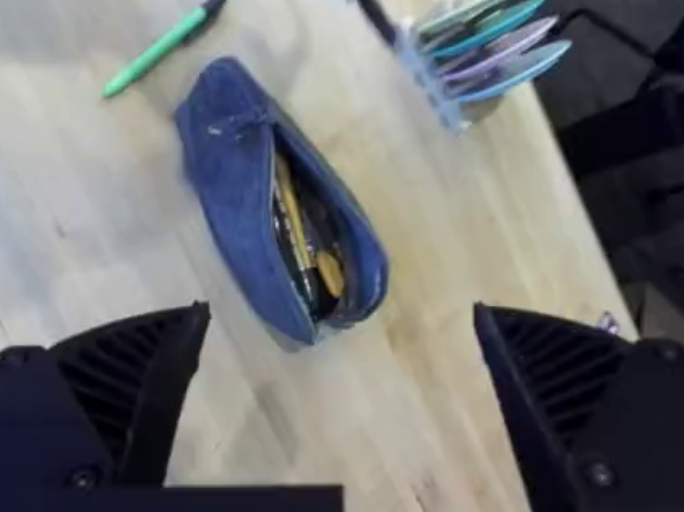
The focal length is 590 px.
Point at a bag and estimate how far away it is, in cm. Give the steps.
Location: (294, 235)
Edge pixels: (199, 75), (347, 327)
Size in pixels = √((347 − 199)² + (327 − 75)²) = 292 px
Physical size ≈ 23.2 cm
Depth = focal length × physical size / size in pixels = 590 × 23.2 / 292 = 46.9 cm
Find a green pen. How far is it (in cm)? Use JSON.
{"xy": [201, 17], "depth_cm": 49.8}
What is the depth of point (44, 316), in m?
0.43
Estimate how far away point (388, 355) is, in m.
0.55
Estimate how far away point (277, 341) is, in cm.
50.6
